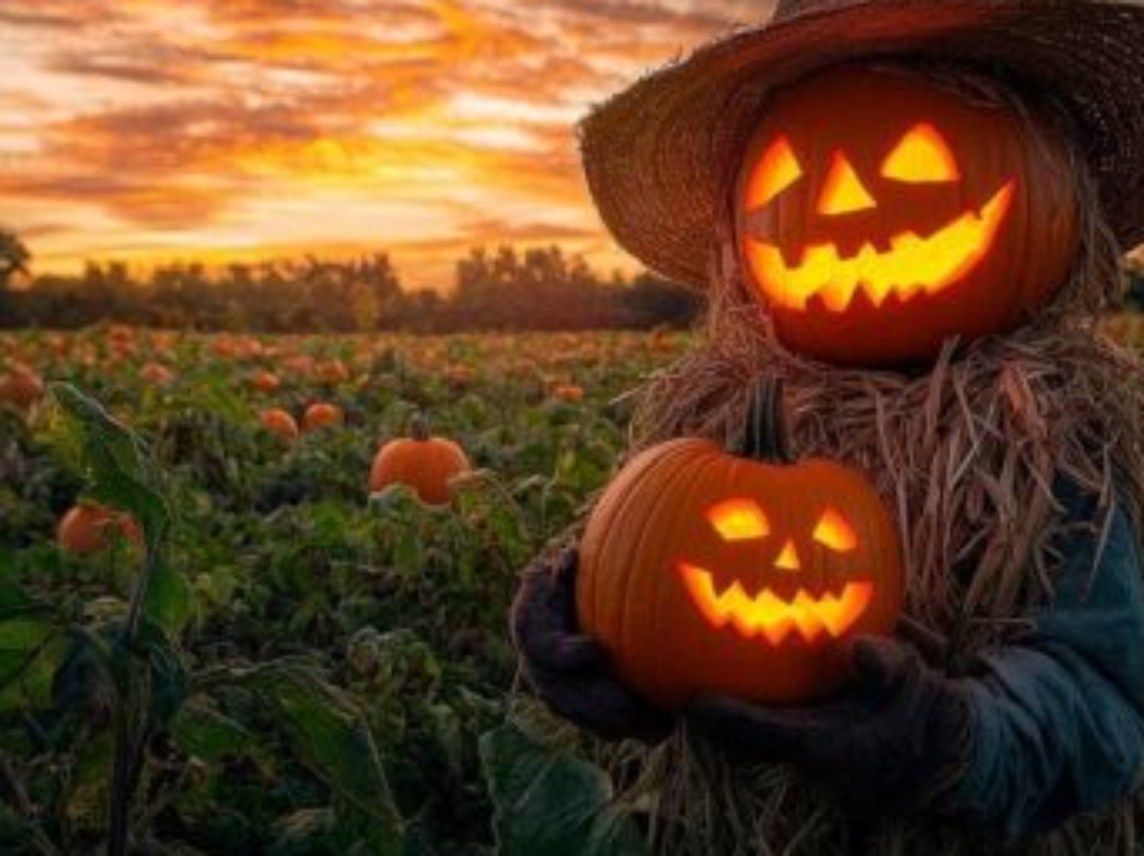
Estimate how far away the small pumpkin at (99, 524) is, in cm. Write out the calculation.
Edge pixels: (56, 541), (139, 525)
Physical size: about 35.0 cm
Size in the image = sqrt((139 - 56)^2 + (541 - 525)^2) = 85 px
Focal length: about 1110 px
Depth = focal length * physical size / size in the image = 1110 * 35.0 / 85 = 457.1 cm
